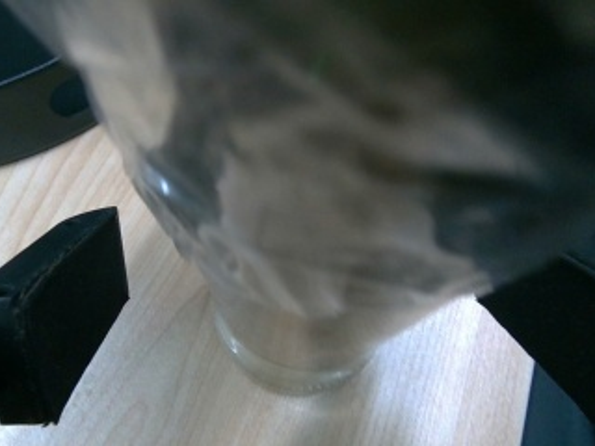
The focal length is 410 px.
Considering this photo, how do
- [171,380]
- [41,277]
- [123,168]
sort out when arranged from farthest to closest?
[123,168] → [171,380] → [41,277]

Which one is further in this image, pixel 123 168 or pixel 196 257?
pixel 123 168

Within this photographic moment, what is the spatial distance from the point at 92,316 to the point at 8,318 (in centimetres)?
2.2

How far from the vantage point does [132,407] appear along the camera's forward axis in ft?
0.463

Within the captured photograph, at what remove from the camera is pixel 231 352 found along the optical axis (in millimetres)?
152

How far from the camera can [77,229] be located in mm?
80

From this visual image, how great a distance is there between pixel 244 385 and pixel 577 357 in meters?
0.106

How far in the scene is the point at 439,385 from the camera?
0.498 ft

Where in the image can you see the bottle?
(292, 307)

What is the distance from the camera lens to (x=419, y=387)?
0.151m

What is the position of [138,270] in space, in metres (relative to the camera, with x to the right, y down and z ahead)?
(-0.066, 0.020, 0.162)

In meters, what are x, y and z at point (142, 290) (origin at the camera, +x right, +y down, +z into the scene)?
(-0.063, 0.027, 0.159)

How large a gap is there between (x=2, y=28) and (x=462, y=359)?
11.20 inches

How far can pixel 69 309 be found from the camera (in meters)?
0.073

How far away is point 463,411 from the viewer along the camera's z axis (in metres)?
0.149

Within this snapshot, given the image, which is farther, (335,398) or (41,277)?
(335,398)

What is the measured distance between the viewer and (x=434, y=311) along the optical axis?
0.160 meters

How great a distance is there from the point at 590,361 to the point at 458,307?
92 mm
